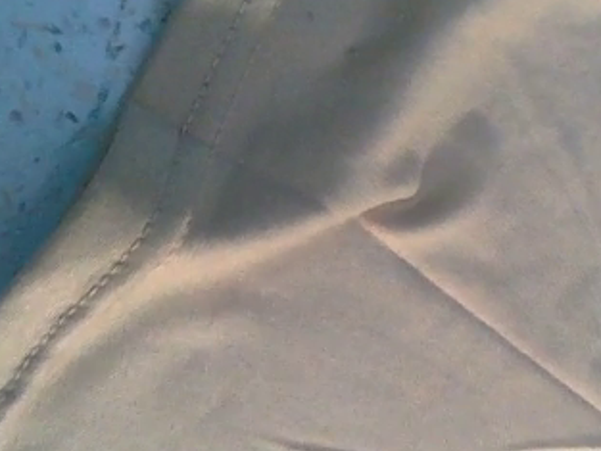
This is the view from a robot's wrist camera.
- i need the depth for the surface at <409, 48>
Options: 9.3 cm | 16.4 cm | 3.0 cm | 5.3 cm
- 16.4 cm
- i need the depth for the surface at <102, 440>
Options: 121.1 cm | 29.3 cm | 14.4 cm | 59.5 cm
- 14.4 cm
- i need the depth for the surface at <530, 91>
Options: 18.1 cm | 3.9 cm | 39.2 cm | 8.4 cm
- 18.1 cm
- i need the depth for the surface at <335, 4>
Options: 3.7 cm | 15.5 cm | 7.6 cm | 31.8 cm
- 15.5 cm
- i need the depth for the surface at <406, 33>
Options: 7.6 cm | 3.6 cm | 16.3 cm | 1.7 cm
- 16.3 cm
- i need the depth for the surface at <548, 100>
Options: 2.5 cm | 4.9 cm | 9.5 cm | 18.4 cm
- 18.4 cm
